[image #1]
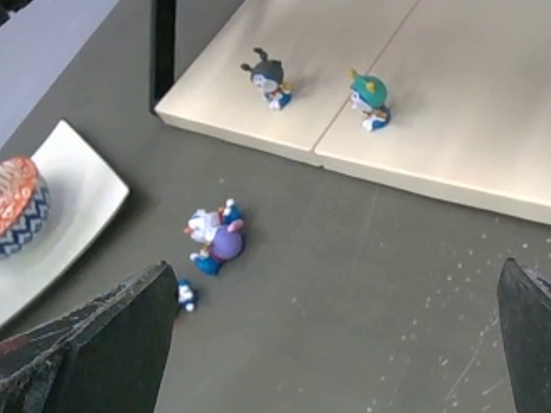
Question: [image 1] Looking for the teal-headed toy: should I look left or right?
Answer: Right.

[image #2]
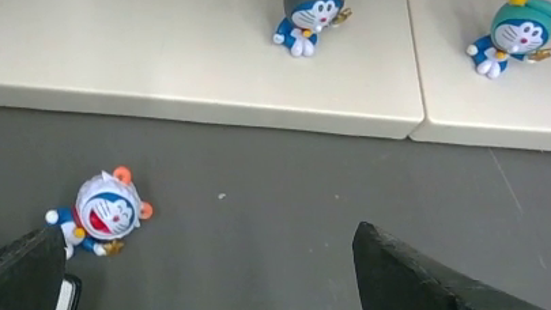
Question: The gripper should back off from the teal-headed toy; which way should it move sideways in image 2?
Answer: Left.

